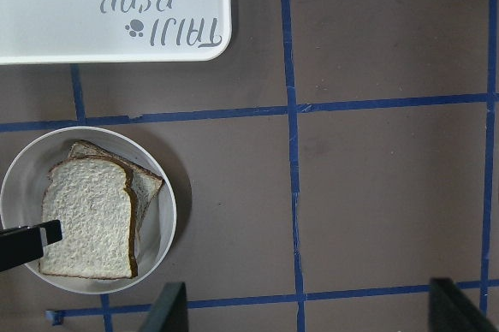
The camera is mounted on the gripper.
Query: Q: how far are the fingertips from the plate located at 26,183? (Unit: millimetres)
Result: 423 mm.
